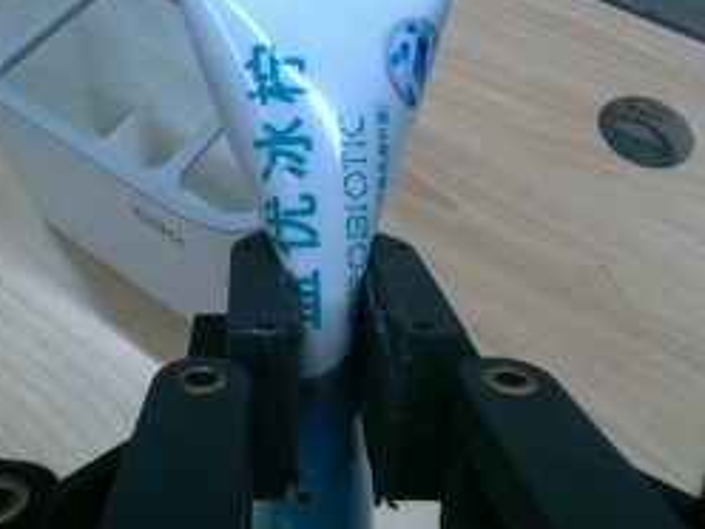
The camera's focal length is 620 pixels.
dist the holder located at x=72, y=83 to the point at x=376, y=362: 20 cm
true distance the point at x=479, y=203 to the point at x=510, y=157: 4 cm
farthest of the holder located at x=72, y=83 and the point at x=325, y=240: the holder located at x=72, y=83
